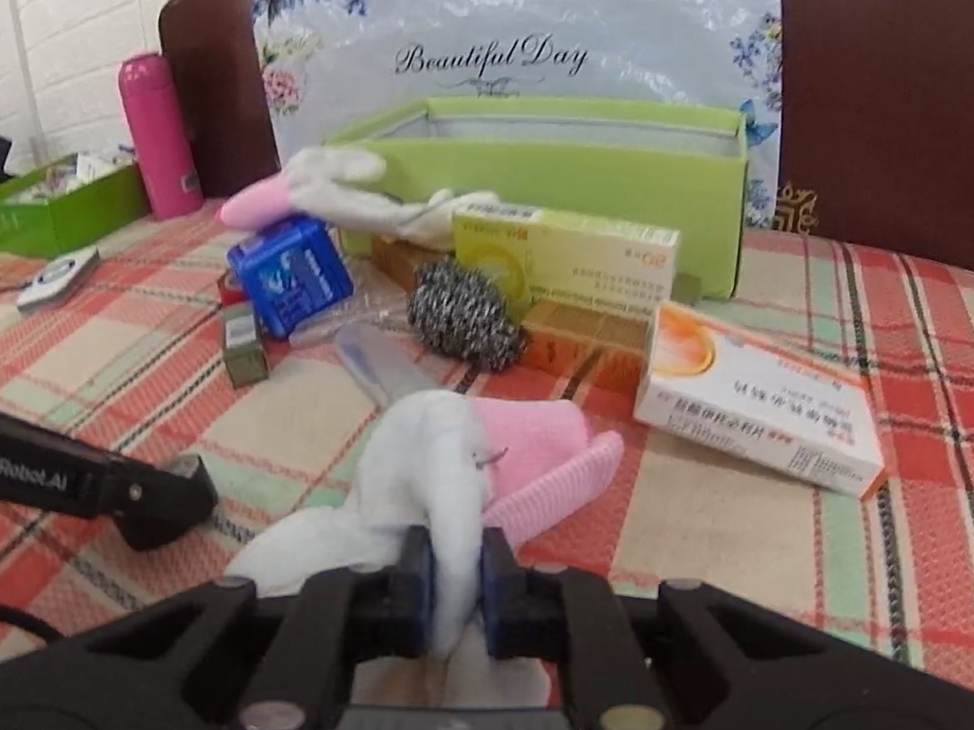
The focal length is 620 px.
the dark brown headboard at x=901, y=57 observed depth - 31 cm
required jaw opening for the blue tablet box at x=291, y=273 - 6 cm
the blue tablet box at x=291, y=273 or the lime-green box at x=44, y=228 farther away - The lime-green box
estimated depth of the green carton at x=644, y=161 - 31 cm
